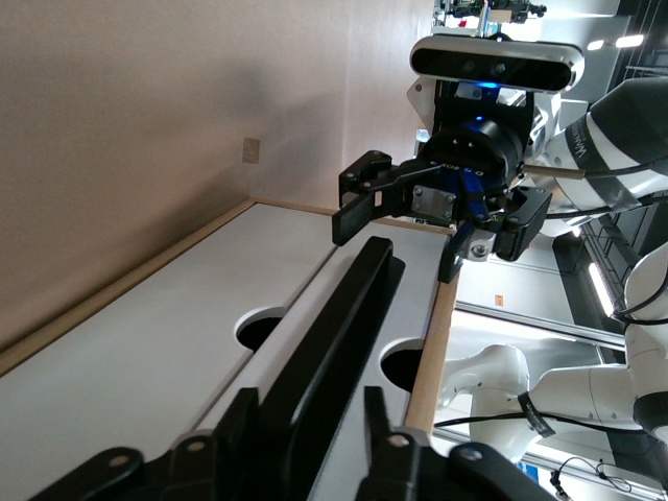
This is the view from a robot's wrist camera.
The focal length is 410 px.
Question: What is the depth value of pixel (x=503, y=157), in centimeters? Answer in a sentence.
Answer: It's about 27.9 centimeters away.

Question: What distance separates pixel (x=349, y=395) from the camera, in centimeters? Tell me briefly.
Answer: Somewhere near 17.9 centimeters.

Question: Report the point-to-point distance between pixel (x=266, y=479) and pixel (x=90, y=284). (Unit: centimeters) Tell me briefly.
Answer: Around 17.4 centimeters.

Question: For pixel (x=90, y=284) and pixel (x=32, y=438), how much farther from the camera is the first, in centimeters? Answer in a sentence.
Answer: The gap is 7.1 centimeters.

